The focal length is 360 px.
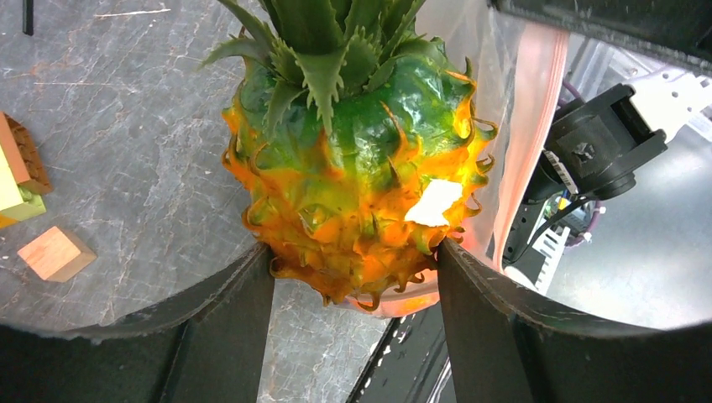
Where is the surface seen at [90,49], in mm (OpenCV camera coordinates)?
(-262, -147, 346)

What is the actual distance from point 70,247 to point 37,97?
154 millimetres

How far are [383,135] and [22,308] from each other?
34.0 cm

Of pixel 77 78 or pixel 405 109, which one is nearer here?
pixel 405 109

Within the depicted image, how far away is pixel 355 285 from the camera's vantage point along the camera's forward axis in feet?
0.40

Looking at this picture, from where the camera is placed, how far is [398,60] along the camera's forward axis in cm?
10.0

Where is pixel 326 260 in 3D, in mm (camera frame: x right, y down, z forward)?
(-12, 19, 120)

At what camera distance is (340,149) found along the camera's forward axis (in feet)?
0.31

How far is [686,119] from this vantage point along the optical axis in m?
0.30

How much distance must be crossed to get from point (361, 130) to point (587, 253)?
0.43m

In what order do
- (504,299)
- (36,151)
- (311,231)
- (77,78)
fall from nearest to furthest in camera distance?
1. (504,299)
2. (311,231)
3. (36,151)
4. (77,78)

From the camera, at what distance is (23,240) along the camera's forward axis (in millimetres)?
292

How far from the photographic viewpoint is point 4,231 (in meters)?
0.29

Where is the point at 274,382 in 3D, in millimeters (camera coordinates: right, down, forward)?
(-74, 154, 308)

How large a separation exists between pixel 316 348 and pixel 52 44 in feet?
1.23

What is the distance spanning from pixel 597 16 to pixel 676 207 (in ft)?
1.70

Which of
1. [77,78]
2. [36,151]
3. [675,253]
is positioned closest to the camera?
[36,151]

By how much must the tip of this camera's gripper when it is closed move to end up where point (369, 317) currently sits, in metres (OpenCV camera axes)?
(0.010, 0.090, 0.193)

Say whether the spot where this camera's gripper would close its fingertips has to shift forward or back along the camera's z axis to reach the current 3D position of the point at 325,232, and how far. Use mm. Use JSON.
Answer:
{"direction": "back", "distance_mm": 42}

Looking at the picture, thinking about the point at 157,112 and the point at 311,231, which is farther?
the point at 157,112

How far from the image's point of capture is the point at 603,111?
295 mm

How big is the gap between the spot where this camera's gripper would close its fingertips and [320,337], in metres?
0.21

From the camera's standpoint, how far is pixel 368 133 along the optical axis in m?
0.10

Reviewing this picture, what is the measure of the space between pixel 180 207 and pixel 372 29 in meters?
0.29

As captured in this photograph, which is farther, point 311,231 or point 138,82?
point 138,82

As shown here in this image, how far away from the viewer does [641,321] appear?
414mm

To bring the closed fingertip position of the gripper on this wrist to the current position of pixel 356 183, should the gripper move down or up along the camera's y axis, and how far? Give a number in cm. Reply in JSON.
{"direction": "up", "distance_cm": 2.4}
